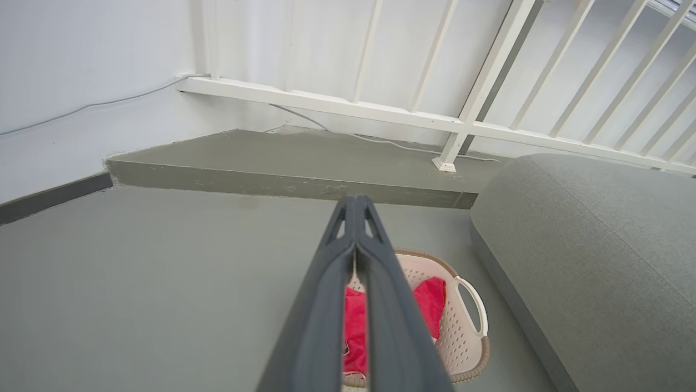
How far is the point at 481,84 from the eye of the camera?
0.815 m

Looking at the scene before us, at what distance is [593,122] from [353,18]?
0.986 metres

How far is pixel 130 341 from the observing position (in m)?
0.426

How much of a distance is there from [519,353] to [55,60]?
1.056 metres

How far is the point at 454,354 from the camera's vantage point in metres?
0.461

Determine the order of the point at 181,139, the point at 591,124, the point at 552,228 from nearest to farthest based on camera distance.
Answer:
1. the point at 552,228
2. the point at 181,139
3. the point at 591,124

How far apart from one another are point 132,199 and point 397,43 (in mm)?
925

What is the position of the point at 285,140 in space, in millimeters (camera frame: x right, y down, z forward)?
(-206, -181, 890)

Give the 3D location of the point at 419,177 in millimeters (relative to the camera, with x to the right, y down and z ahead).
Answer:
(235, -60, 894)

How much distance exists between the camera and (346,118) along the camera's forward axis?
101.1cm

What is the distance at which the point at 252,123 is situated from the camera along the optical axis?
915 millimetres

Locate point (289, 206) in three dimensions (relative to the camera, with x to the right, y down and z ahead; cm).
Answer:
(-16.1, 2.9, 75.2)

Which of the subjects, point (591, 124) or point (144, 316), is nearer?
point (144, 316)

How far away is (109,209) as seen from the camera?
60.6 centimetres

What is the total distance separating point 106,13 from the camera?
0.476m

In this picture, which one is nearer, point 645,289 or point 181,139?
point 645,289

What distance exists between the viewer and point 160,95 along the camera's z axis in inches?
25.26

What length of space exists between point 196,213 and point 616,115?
1.453 metres

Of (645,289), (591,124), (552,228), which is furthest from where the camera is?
(591,124)

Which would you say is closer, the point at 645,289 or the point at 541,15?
the point at 645,289

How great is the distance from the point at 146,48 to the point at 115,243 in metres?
0.425

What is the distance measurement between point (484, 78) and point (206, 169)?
0.829 meters

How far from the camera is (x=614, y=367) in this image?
0.378 meters
